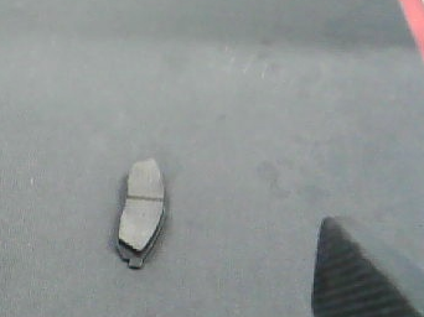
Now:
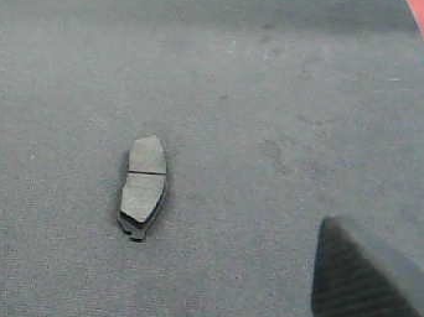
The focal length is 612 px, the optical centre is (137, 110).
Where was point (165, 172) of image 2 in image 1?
[163, 197]
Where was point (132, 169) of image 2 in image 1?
[130, 193]
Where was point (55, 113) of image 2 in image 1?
[54, 134]
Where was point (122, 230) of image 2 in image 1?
[120, 258]
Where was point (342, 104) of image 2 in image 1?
[339, 124]
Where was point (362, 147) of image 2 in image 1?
[359, 170]
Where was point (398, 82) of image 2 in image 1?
[395, 100]
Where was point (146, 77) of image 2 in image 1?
[145, 96]
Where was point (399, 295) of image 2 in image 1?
on the gripper
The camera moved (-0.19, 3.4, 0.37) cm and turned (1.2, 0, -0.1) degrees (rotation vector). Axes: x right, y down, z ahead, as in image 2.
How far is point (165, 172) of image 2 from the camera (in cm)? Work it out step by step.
Same point in image 1: (163, 197)
Lens distortion: small
With the camera's turn undone = (163, 197) rotated by (-1.2, 0, 0.1) degrees = (163, 210)
Disparity in y = 210 - 172 = 38 px
Pixels from centre = 210 - 110 = 100 px
Depth = (focal length * move down - pixels from centre * move ahead) / disparity = (612 * 3.4 - 100 * 0.37) / 38 = (2080.8 - 37) / 38 = 2043.8 / 38 = 53.8 cm
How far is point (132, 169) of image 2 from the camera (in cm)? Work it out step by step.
Same point in image 1: (130, 193)
Lens distortion: small
With the camera's turn undone = (130, 193) rotated by (-1.2, 0, 0.1) degrees = (130, 206)
Disparity in y = 206 - 169 = 37 px
Pixels from centre = 206 - 110 = 96 px
Depth = (focal length * move down - pixels from centre * move ahead) / disparity = (612 * 3.4 - 96 * 0.37) / 37 = (2080.8 - 35.52) / 37 = 2045.28 / 37 = 55.3 cm
